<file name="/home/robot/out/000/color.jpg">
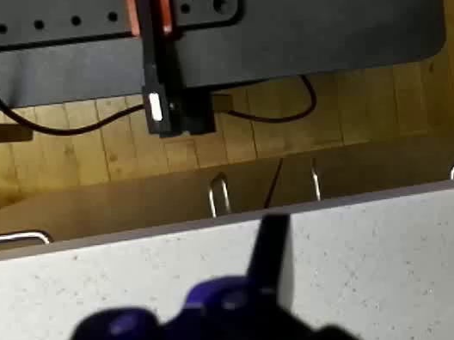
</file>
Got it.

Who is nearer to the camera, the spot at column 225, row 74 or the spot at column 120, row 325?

In the comparison between the spot at column 225, row 74 and the spot at column 120, row 325, the closer to the camera is the spot at column 120, row 325.

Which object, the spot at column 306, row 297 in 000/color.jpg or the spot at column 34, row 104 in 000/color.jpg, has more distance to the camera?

Of the spot at column 306, row 297 in 000/color.jpg and the spot at column 34, row 104 in 000/color.jpg, the one with the larger depth is the spot at column 34, row 104 in 000/color.jpg.

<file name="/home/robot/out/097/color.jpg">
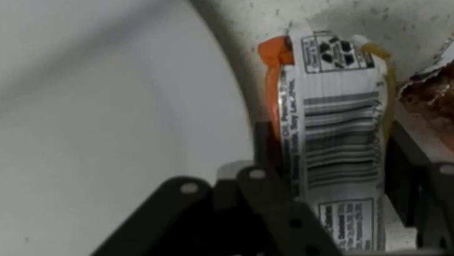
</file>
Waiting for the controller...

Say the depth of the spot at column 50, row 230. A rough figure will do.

From where the picture was taken, the spot at column 50, row 230 is about 235 millimetres away.

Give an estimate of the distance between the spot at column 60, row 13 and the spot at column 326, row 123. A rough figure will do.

Taking depth into account, the spot at column 60, row 13 and the spot at column 326, row 123 are 117 millimetres apart.

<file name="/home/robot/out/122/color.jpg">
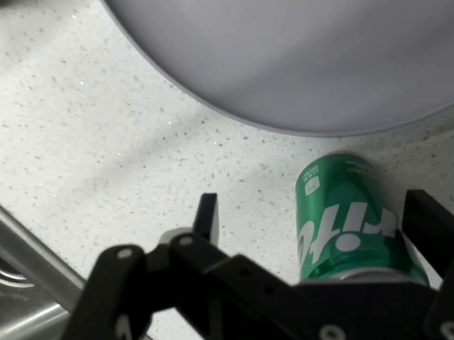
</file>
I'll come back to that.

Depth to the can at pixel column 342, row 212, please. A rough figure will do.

From the lens, the can at pixel column 342, row 212 is about 166 millimetres away.

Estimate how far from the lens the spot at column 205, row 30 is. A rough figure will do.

The distance from the camera to the spot at column 205, row 30 is 194 millimetres.

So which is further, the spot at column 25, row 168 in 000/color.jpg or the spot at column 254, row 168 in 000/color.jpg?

Of the spot at column 25, row 168 in 000/color.jpg and the spot at column 254, row 168 in 000/color.jpg, the one with the larger depth is the spot at column 25, row 168 in 000/color.jpg.

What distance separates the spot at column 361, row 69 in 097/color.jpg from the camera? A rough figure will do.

By my estimate, the spot at column 361, row 69 in 097/color.jpg is 141 millimetres from the camera.

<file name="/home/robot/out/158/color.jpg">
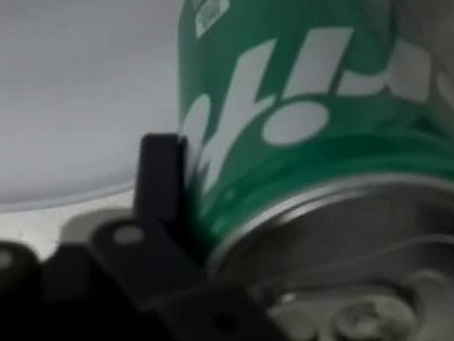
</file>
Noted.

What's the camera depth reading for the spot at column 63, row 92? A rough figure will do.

By my estimate, the spot at column 63, row 92 is 239 millimetres from the camera.

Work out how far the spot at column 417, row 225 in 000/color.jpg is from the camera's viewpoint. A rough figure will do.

The scene depth at the spot at column 417, row 225 in 000/color.jpg is 388 millimetres.

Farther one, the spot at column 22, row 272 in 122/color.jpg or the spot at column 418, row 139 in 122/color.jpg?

Of the spot at column 22, row 272 in 122/color.jpg and the spot at column 418, row 139 in 122/color.jpg, the camera is farther from the spot at column 22, row 272 in 122/color.jpg.

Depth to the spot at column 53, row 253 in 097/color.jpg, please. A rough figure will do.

The spot at column 53, row 253 in 097/color.jpg appears at a camera distance of 242 millimetres.

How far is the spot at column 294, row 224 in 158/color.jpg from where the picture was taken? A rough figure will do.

Looking through the camera, the spot at column 294, row 224 in 158/color.jpg is about 132 millimetres away.

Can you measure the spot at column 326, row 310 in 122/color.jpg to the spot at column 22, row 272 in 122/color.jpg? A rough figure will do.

A string stretched from the spot at column 326, row 310 in 122/color.jpg to the spot at column 22, row 272 in 122/color.jpg would measure 318 millimetres.

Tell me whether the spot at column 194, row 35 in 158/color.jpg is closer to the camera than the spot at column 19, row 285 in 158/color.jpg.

nope

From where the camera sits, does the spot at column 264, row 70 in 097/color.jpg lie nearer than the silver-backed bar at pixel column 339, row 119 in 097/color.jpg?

nope

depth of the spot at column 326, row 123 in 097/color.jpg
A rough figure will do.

Along the camera's viewing axis, the spot at column 326, row 123 in 097/color.jpg is 146 millimetres out.

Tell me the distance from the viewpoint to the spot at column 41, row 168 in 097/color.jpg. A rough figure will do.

The spot at column 41, row 168 in 097/color.jpg is at a depth of 219 millimetres.

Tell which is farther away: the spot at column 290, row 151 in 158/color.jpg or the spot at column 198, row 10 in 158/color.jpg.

For the spot at column 290, row 151 in 158/color.jpg versus the spot at column 198, row 10 in 158/color.jpg, the deeper object is the spot at column 198, row 10 in 158/color.jpg.

